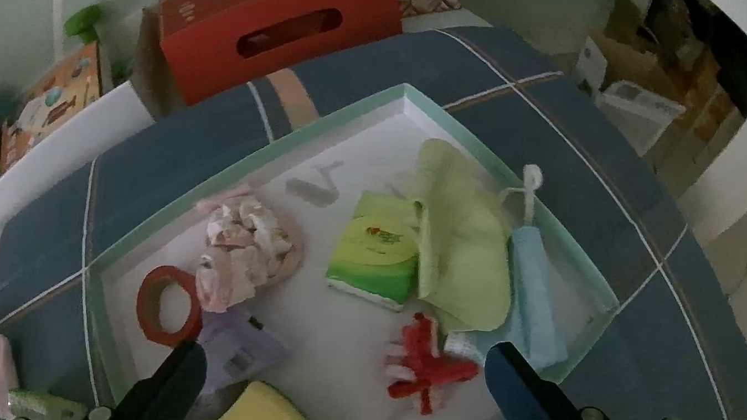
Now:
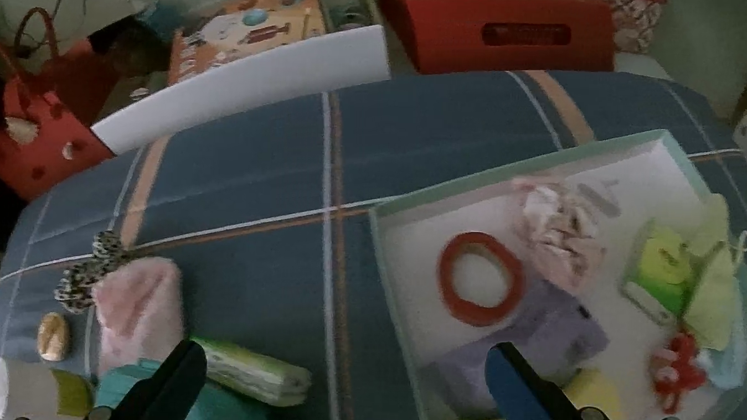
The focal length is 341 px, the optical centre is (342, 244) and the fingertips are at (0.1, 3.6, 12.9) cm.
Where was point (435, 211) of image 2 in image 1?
[145, 253]
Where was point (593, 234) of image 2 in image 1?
[260, 240]
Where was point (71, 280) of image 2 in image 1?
out of view
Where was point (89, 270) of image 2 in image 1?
out of view
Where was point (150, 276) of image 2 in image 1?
out of view
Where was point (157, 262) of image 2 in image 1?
out of view
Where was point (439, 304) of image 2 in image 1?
[144, 337]
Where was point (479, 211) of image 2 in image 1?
[179, 243]
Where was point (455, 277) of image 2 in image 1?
[160, 310]
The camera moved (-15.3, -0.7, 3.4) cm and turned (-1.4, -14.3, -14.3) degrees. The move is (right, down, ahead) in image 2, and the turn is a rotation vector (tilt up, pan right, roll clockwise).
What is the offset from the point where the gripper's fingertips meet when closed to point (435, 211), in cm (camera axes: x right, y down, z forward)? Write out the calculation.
In image 1: (145, 253)
Lens distortion: too large to triangulate
Depth ≈ 23.0 cm
Right of the camera ≈ 6.5 cm
Down from the camera ≈ -2.3 cm
From the fingertips = (right, down, depth) − fingertips = (6.5, -2.3, 23.0) − (0.1, 3.6, 12.9) = (6.4, -5.9, 10.1) cm
Is that point where the fingertips would close? no
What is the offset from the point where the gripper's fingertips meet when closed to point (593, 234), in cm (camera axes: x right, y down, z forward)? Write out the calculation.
In image 1: (260, 240)
Lens distortion: too large to triangulate
Depth ≈ 17.5 cm
Right of the camera ≈ 16.1 cm
Down from the camera ≈ -0.6 cm
From the fingertips = (right, down, depth) − fingertips = (16.1, -0.6, 17.5) − (0.1, 3.6, 12.9) = (16.0, -4.2, 4.6) cm
Is that point where the fingertips would close? no
